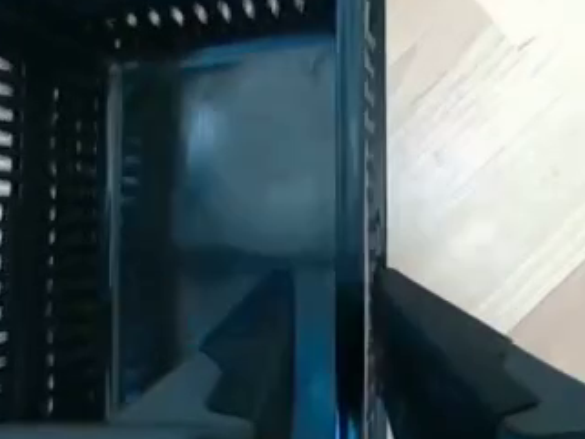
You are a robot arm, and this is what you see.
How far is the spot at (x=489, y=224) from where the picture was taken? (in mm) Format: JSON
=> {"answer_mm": 206}
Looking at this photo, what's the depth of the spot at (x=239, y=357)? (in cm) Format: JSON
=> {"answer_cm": 7.1}
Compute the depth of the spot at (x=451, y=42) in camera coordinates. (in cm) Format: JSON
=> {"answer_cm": 20.7}
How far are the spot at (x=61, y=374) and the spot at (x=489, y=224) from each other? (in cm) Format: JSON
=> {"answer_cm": 14.4}
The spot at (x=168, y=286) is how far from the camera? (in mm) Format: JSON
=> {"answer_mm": 167}
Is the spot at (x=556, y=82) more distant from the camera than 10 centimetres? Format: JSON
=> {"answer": true}
